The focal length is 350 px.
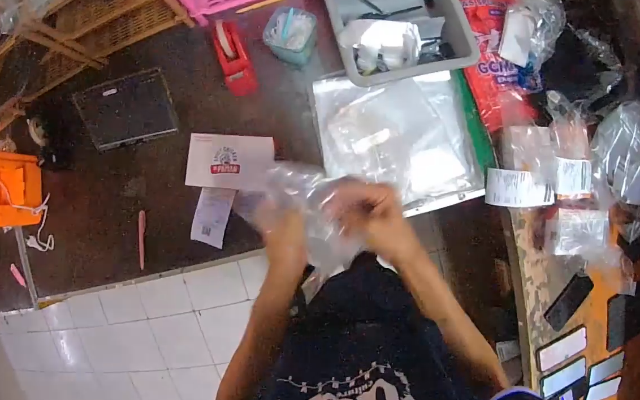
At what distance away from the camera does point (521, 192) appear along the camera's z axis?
649 millimetres

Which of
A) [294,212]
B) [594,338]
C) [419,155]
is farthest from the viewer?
[594,338]

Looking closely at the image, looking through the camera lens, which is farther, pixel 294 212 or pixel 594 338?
pixel 594 338

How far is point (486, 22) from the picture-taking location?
67.7cm

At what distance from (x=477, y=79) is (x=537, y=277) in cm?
50.3

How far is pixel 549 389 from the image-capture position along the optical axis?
716 millimetres

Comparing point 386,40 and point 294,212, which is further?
point 386,40

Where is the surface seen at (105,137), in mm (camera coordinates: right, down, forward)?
(-532, -150, 727)

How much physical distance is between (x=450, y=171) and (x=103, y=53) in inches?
35.40

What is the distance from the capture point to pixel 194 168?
2.189ft

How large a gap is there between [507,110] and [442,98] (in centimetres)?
14.5

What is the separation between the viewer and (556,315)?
0.71 metres

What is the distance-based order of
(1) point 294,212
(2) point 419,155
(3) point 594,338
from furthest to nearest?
(3) point 594,338
(2) point 419,155
(1) point 294,212

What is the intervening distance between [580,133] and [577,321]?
0.51m

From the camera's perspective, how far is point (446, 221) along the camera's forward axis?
1446mm

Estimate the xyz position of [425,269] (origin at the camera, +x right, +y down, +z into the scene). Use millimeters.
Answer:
(126, 83, 396)

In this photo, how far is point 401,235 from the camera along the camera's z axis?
40.3cm

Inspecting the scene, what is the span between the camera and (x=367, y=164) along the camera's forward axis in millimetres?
728

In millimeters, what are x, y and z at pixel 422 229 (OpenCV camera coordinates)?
(445, 131, 1461)

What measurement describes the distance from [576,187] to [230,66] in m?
0.81

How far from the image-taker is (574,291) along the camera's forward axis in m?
0.70

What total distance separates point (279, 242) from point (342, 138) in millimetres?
336
